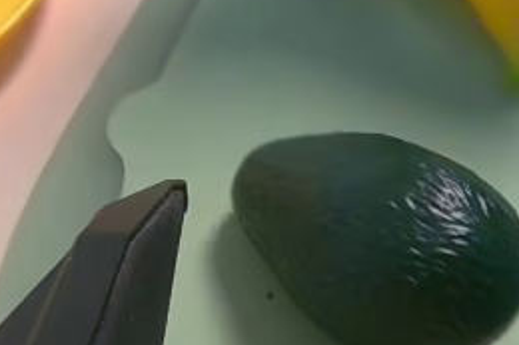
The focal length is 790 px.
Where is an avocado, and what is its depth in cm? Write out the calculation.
Pixel: (386, 244)
Edge pixels: (330, 336), (423, 149)
Span in the image = √((423 - 330)² + (336 - 149)²) = 209 px
Actual span ≈ 5.1 cm
Distance = focal length · actual span / span in the image = 790 · 5.1 / 209 = 19.3 cm
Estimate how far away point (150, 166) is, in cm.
25.2
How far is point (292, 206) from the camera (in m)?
0.195
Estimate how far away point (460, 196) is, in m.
0.180
